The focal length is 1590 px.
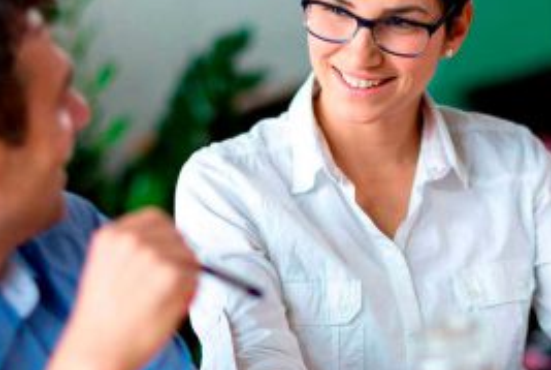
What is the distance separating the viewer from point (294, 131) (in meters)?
2.26

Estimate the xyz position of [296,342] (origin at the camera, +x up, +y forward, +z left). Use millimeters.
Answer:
(-208, 2116, -27)

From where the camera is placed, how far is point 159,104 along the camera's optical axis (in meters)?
4.45

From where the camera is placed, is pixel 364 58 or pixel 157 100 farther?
pixel 157 100

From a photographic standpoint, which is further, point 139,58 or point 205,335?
point 139,58

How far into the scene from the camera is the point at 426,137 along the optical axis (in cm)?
229

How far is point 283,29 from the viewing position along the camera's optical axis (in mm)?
4577

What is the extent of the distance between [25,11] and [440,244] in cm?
88

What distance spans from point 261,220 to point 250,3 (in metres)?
2.41

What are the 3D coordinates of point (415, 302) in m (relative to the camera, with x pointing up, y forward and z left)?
(-0.16, 2.21, -0.19)

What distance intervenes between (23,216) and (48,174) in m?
0.05

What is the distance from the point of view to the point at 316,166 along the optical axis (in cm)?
220

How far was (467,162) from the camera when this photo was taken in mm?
2318

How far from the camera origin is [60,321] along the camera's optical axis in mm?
1711

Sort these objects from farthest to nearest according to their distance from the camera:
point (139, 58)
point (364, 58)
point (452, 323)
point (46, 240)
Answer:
point (139, 58) → point (364, 58) → point (46, 240) → point (452, 323)

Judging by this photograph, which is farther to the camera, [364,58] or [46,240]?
[364,58]

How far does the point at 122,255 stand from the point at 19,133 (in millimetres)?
227

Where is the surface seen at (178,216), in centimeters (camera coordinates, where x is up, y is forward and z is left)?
(-4, 221, 13)

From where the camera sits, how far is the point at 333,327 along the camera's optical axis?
2.18 m

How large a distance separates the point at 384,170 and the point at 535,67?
2730 millimetres

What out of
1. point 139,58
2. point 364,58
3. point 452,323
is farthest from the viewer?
point 139,58

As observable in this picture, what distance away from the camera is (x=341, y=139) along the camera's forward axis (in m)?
2.26

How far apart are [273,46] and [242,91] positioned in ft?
1.16
